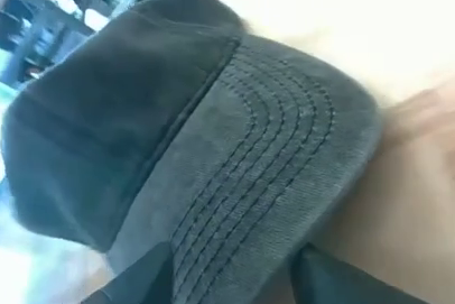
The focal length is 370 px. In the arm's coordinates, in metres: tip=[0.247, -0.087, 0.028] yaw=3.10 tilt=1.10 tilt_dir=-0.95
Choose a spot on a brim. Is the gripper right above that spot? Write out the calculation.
Brim: pixel (239, 278)
Spot straight below the gripper: (262, 269)
Offset right in the image ≈ -0.009 m
Offset up in the image ≈ -0.002 m
Image right, in the arm's axes = (cos(yaw), sin(yaw)) = (cos(3.10), sin(3.10)) = (-0.999, 0.042)
Image up, in the arm's axes = (-sin(yaw), cos(yaw)) = (-0.042, -0.999)
Move = offset right * image right + offset up * image up = -0.009 * (-0.999, 0.042) + (-0.002) * (-0.042, -0.999) = (0.009, 0.002) m
Target = tip + move = (0.247, -0.087) + (0.009, 0.002) = (0.256, -0.085) m
Distance to move = sqrt(0.009^2 + 0.002^2) = 0.009 m
Lined up (within 0.02 m)? 0.009 < 0.02, so yes
